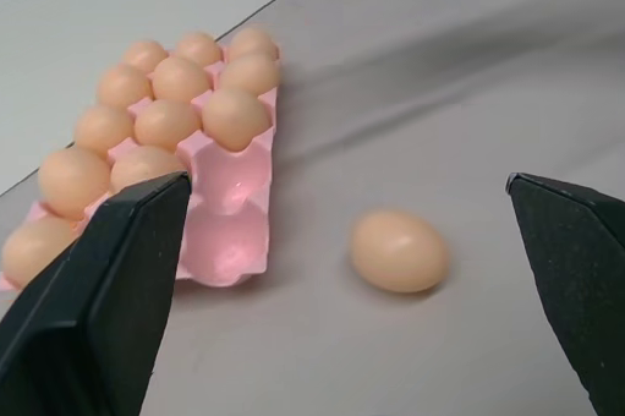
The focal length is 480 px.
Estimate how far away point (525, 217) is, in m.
0.097
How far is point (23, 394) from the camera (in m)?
0.057
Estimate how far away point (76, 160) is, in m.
0.276
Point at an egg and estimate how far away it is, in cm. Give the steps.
Location: (398, 251)
Edges: (351, 251), (447, 251)
Apparent size = 447 - 351 = 96 px
Actual size ≈ 4.4 cm
Distance from the camera = focal length × actual size / apparent size = 480 × 4.4 / 96 = 22.0 cm
